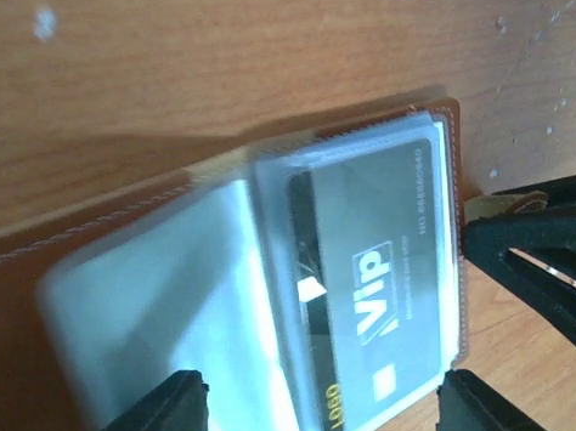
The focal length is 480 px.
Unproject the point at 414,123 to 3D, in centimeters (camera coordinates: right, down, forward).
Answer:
(3.8, -2.7, 14.0)

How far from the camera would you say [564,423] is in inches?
10.55

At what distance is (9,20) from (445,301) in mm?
143

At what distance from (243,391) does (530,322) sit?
0.159m

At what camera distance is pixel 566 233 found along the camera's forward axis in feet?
0.442

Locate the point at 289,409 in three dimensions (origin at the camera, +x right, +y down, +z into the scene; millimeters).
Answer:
(1, 59, 143)

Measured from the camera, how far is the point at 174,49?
0.370 feet

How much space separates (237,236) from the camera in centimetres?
12.6

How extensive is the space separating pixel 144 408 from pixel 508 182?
0.557ft

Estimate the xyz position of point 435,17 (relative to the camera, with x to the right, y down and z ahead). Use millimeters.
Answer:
(48, -65, 154)

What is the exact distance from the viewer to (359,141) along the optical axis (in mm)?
130

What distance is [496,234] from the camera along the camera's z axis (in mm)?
157

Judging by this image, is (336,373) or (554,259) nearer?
(336,373)

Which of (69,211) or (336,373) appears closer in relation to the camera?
(69,211)

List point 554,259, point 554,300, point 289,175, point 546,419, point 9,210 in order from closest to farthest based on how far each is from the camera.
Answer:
point 9,210 → point 289,175 → point 554,300 → point 554,259 → point 546,419

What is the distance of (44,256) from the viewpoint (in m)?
0.106

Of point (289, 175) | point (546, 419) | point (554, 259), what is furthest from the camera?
point (546, 419)

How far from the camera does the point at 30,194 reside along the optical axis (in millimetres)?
103

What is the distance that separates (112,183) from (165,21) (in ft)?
0.128

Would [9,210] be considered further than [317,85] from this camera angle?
No

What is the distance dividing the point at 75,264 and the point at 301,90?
0.073 metres

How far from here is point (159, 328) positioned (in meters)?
0.118

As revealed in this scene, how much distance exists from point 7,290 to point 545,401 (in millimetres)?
262
